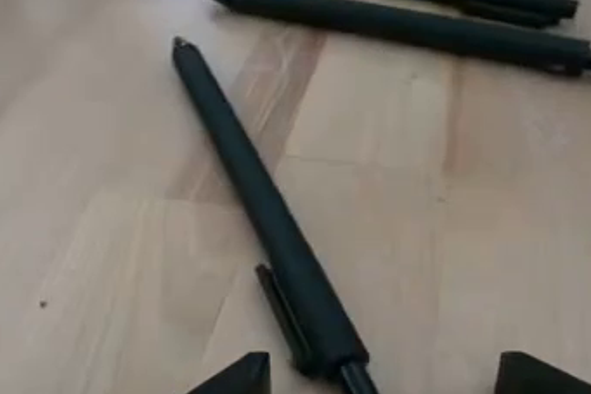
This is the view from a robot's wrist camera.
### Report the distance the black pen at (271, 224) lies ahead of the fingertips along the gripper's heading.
27 mm

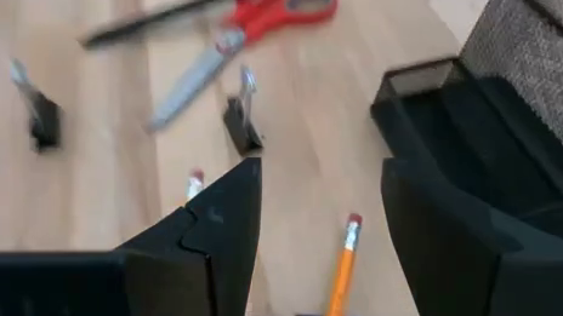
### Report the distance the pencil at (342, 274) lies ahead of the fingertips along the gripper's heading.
58 mm

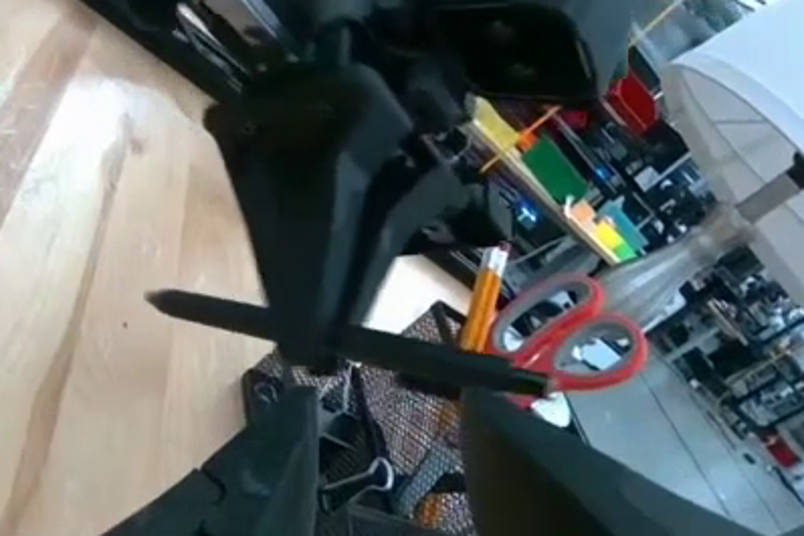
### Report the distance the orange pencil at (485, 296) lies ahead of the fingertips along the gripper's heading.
230 mm

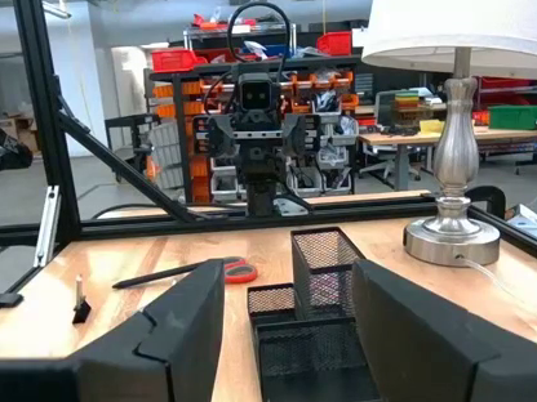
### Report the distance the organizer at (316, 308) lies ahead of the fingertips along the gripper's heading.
223 mm

